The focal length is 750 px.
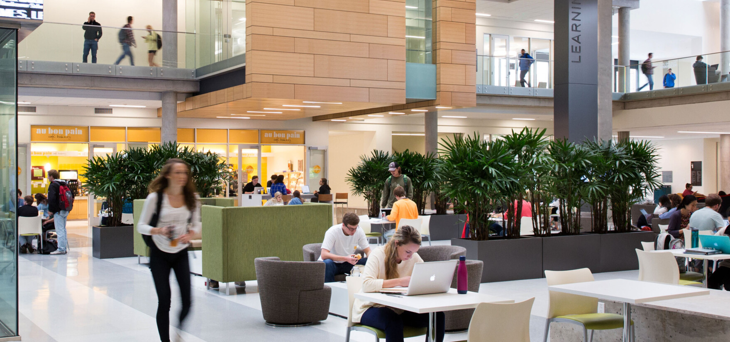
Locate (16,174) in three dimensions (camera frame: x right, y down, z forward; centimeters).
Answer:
(-311, 3, 662)

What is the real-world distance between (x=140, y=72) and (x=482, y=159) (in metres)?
9.72

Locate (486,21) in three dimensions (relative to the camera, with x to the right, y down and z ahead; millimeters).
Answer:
(4219, -5199, 26322)

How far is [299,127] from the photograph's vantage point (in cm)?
2368

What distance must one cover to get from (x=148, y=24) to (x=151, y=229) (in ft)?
62.1

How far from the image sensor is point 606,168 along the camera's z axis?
36.7ft

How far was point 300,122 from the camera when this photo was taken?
23663 mm

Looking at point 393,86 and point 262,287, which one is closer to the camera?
point 262,287

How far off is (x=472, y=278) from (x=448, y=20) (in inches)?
476

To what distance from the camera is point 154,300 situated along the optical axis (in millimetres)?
8328

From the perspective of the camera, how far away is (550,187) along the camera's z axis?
34.7 feet

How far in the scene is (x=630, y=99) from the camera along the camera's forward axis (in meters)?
22.8

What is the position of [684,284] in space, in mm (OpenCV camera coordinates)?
(3034, 1079, 7322)

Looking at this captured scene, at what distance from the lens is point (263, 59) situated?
15.0 meters

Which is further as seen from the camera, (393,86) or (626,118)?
(626,118)

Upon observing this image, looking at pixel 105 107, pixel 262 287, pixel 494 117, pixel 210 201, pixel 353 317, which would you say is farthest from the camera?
pixel 494 117

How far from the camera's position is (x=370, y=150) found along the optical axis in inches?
1026

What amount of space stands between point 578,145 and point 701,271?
3.65 m

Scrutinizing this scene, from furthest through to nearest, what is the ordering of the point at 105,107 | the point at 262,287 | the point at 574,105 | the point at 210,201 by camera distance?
the point at 105,107 → the point at 574,105 → the point at 210,201 → the point at 262,287

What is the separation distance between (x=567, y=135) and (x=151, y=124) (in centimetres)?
1206

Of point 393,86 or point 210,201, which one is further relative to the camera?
point 393,86

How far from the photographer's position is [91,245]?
48.8 ft

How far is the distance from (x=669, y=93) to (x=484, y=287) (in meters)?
14.5
